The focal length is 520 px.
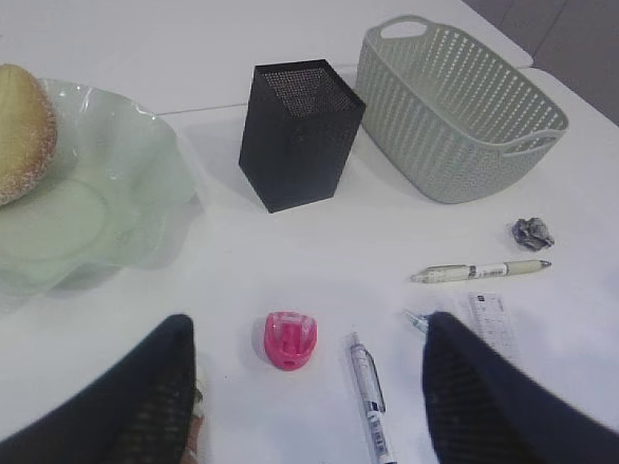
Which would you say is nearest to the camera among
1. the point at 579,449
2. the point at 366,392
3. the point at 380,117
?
the point at 579,449

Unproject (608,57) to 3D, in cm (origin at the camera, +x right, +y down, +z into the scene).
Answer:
(91.7, -53.5, 160.3)

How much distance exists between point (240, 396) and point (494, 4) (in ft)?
5.30

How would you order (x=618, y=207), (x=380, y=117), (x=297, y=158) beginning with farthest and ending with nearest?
(x=618, y=207) > (x=380, y=117) > (x=297, y=158)

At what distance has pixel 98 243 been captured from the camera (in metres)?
0.41

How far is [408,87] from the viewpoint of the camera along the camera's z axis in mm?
492

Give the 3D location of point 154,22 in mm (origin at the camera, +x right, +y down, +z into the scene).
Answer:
(-194, -262, 642)

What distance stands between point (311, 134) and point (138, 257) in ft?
0.53

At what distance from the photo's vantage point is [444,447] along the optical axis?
0.353 ft

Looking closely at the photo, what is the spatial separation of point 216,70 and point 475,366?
571 mm

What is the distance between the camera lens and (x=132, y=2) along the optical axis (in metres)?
0.66

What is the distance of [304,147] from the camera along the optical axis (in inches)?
16.61

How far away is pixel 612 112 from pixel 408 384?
1.60 metres

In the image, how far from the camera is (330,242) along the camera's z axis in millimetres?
465

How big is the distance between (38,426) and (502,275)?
0.46m

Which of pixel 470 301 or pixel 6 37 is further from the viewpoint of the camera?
pixel 6 37

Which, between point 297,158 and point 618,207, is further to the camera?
point 618,207

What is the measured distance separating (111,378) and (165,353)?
0.036 ft

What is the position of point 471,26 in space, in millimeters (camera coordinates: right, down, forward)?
(265, -335, 847)

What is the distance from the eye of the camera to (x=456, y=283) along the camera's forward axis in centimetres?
46.5

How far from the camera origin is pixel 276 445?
0.34 metres

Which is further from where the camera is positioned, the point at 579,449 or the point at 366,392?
the point at 366,392

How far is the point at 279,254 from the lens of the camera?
0.44 m
